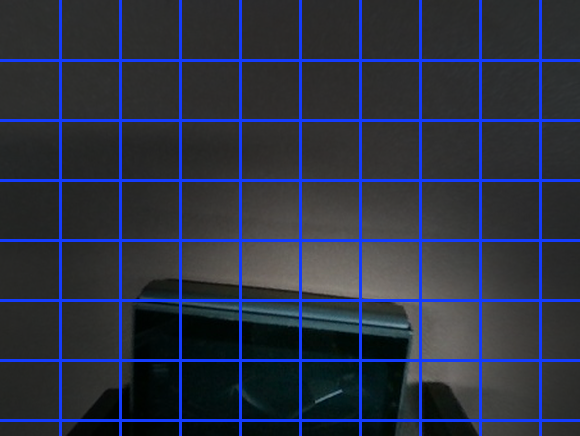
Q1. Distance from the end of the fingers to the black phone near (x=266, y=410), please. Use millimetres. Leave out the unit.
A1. 34

